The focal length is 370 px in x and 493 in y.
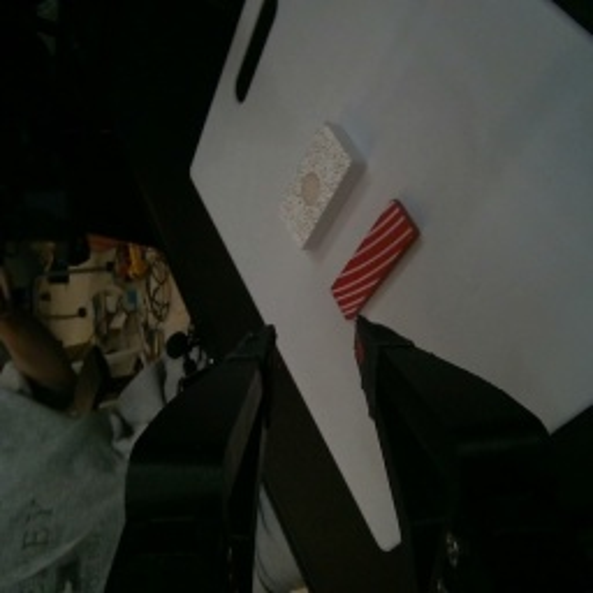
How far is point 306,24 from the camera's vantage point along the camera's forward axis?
0.986 ft

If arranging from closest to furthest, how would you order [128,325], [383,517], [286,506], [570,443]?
[570,443], [383,517], [286,506], [128,325]

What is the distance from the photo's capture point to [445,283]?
24.5cm

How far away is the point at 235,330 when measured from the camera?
0.381m

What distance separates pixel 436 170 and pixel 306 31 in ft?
0.477

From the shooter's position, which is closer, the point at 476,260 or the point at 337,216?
the point at 476,260

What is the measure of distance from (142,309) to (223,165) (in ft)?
3.920

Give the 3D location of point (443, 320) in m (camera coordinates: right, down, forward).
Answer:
(0.099, 0.013, 0.248)

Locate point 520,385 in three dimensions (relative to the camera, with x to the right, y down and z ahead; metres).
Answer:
(0.135, 0.042, 0.220)

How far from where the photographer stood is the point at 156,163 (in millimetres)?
460

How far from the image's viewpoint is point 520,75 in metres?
0.209

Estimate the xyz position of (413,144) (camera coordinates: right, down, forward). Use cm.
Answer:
(8.0, -7.8, 25.2)

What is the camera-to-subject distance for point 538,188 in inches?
8.15

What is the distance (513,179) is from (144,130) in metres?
0.433

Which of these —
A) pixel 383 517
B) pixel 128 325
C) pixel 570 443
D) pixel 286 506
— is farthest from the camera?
pixel 128 325

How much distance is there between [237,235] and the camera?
1.213 ft

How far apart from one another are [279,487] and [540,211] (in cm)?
28.8

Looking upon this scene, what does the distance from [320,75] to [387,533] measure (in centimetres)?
28.1

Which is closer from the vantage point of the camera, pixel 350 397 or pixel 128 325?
pixel 350 397

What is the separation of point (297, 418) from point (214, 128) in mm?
239

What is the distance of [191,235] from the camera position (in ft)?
1.389

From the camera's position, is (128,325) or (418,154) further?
(128,325)

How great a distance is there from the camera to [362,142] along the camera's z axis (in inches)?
10.89
